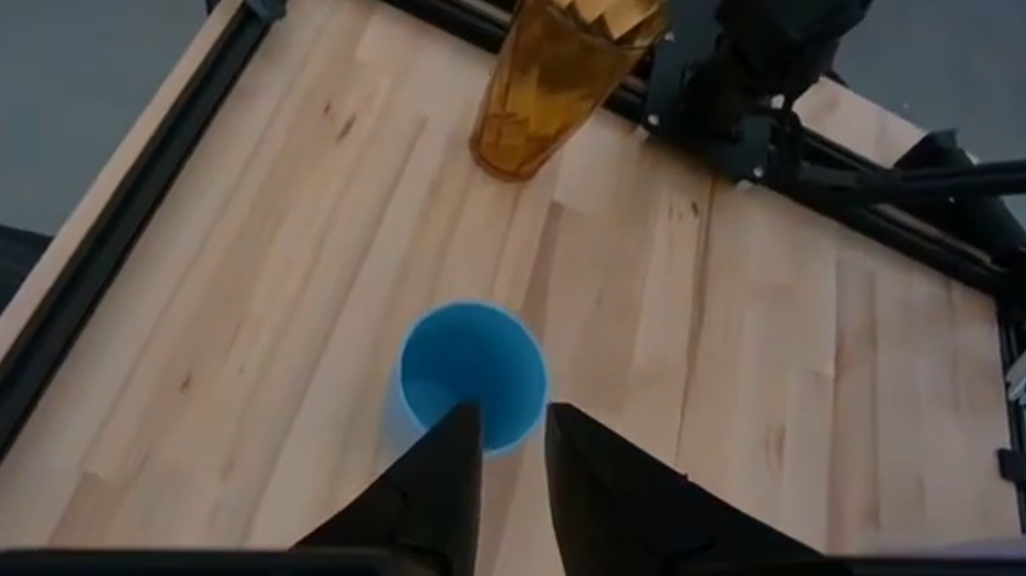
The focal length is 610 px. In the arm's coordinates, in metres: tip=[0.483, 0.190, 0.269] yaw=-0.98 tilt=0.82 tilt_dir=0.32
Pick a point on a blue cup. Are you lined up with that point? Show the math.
Blue cup: at (471, 374)
Going straight down, the gripper lands at: (356, 559)
Offset right in the image ≈ 0.058 m
Offset up in the image ≈ 0.104 m
Image right, in the arm's axes = (cos(yaw), sin(yaw)) = (cos(-0.98), sin(-0.98)) = (0.557, -0.830)
Image up, in the arm's axes = (-sin(yaw), cos(yaw)) = (0.830, 0.557)
Move = offset right × image right + offset up × image up = 0.058 × (0.557, -0.830) + 0.104 × (0.830, 0.557) = (0.119, 0.010) m
Goal = tip + move = (0.483, 0.190) + (0.119, 0.010) = (0.602, 0.200) m
Distance to move = √(0.119² + 0.010²) = 0.119 m
Lined up (within 0.02 m)? 0.119 ≥ 0.02, so no
